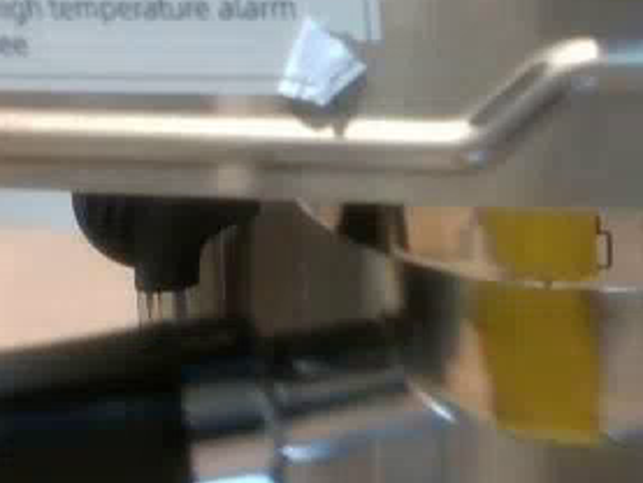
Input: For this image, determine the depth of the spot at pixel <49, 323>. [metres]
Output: 0.650 metres.
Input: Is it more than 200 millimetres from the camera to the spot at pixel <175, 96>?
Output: No.
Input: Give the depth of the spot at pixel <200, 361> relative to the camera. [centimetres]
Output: 20.2 centimetres.
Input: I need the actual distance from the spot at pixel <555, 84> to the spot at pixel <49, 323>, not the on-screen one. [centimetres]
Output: 54.1 centimetres.
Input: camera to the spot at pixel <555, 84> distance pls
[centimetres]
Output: 13.2 centimetres.
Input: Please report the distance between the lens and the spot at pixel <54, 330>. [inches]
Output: 25.3 inches.
